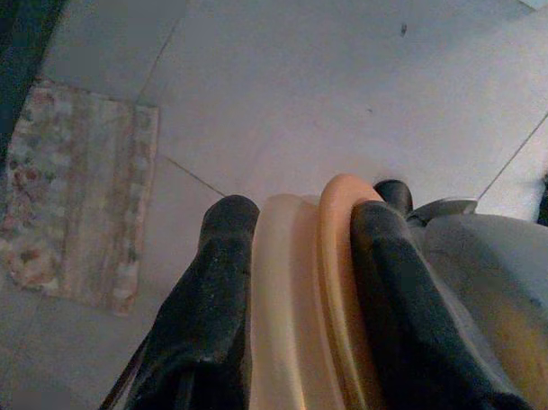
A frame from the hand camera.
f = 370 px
Tell me the distance from the viewpoint to the surface at 435,153.
A: 58.4 centimeters
B: 482.1 centimeters
C: 238.5 centimeters
D: 118.0 centimeters
A
Tell me the distance from the viewpoint to the surface at 267,173.
A: 24.1 centimeters
B: 64.8 centimeters
C: 39.5 centimeters
B
Tell me the distance from the viewpoint to the surface at 200,57.
A: 62.9 centimeters
B: 20.0 centimeters
C: 35.5 centimeters
A
Tell me the distance from the viewpoint to the surface at 368,101.
A: 59.0 centimeters
B: 32.8 centimeters
A
Tell me the distance from the viewpoint to the surface at 37,158.
A: 17.0 centimeters
B: 34.7 centimeters
C: 8.3 centimeters
D: 71.0 centimeters
D
Tell me the distance from the viewpoint to the surface at 360,155.
A: 28.6 centimeters
B: 61.2 centimeters
C: 41.8 centimeters
B
